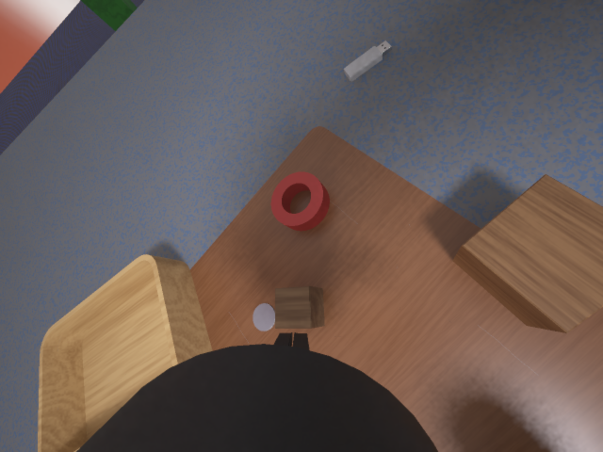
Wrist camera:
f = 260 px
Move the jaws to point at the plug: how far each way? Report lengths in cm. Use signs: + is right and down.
(7, -24)
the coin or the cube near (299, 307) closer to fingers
cube
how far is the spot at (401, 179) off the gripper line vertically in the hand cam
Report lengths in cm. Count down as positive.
-11
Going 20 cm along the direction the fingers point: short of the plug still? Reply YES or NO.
NO.
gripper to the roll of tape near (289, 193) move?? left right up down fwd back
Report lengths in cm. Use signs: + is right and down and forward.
(-1, -10, 12)
